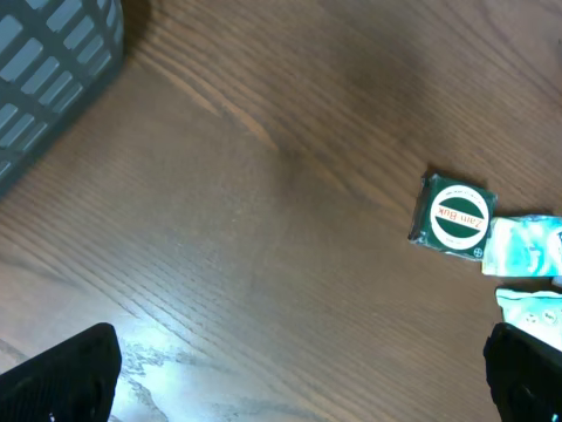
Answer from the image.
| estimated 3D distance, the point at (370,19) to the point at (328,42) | 5cm. |
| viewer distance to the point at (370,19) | 36cm. |
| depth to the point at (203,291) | 32cm. |
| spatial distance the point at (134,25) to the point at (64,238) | 19cm. |
